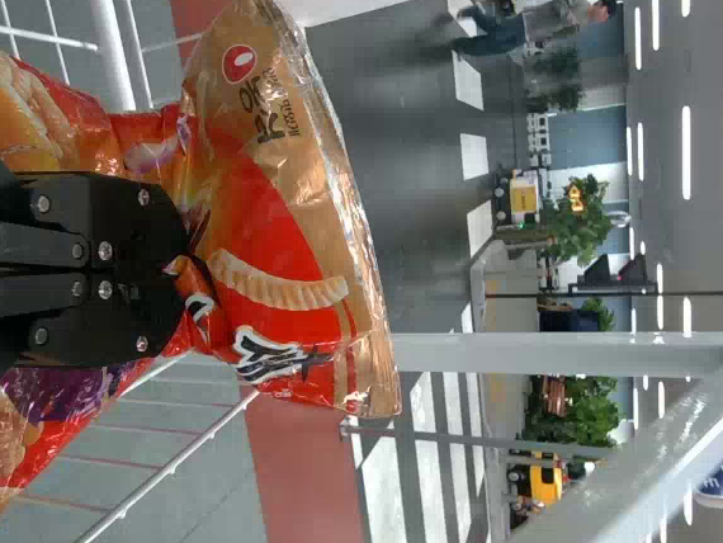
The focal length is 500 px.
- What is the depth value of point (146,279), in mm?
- 144 mm
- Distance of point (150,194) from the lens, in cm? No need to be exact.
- 15 cm
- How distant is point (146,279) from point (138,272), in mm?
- 4 mm
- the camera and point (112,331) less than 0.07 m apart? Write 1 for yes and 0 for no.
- 0
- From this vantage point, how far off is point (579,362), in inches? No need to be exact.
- 9 in
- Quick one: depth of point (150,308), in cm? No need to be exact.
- 14 cm
